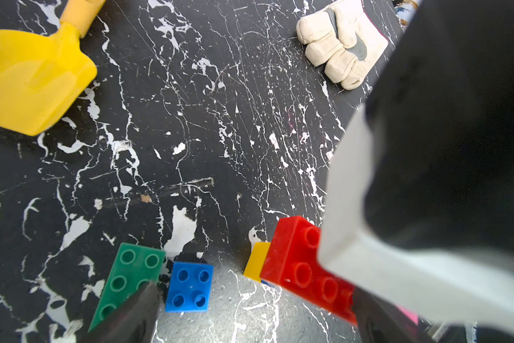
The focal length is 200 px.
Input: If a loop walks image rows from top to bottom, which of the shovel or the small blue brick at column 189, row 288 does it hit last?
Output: the small blue brick
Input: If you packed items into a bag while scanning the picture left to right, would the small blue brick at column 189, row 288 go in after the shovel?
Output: yes
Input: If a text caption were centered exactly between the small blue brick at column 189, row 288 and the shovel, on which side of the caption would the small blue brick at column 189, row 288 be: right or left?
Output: right
